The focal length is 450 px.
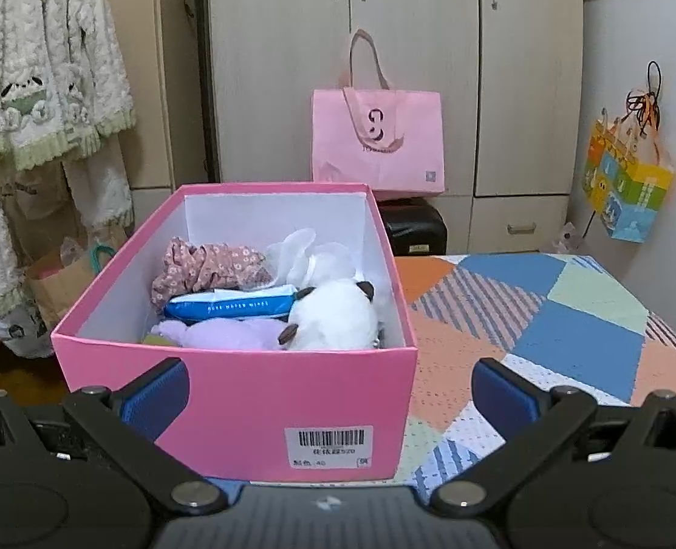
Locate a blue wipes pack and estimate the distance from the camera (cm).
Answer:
(229, 307), 37.1 cm

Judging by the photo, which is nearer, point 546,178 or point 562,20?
point 562,20

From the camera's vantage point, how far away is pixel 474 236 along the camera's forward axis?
1.330 metres

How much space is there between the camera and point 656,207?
0.841 metres

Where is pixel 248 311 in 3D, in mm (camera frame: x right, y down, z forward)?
(-74, 31, 374)

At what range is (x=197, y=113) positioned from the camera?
1.343m

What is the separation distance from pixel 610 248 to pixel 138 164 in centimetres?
139.1

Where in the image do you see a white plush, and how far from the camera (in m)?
(336, 316), 0.331 m

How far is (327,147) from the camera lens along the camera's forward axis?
3.429ft

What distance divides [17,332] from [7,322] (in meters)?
0.044

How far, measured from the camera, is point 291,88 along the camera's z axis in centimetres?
108.0

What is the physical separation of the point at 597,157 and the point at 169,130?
3.846 feet

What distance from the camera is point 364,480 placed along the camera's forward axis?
27.1cm

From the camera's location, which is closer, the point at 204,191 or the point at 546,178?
the point at 204,191

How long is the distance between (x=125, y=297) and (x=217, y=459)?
0.147 m

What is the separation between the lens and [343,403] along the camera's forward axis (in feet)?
0.772

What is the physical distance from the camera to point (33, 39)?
71.9cm

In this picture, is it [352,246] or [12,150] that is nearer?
[352,246]

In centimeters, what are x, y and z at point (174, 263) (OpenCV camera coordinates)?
(-14.1, -0.9, 37.3)
